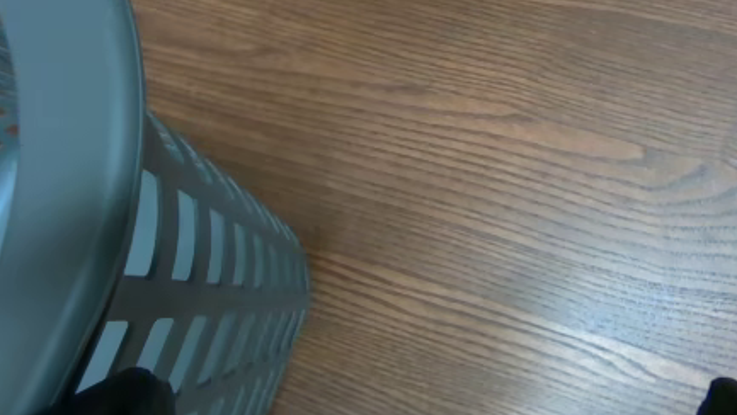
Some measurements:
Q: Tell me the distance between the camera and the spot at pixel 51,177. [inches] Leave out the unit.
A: 3.6
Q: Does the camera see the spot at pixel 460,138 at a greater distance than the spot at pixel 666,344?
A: yes
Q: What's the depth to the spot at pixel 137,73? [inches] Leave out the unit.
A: 3.7
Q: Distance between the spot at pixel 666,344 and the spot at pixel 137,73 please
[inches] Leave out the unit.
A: 12.8
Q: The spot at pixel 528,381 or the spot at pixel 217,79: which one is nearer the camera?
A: spot at pixel 528,381
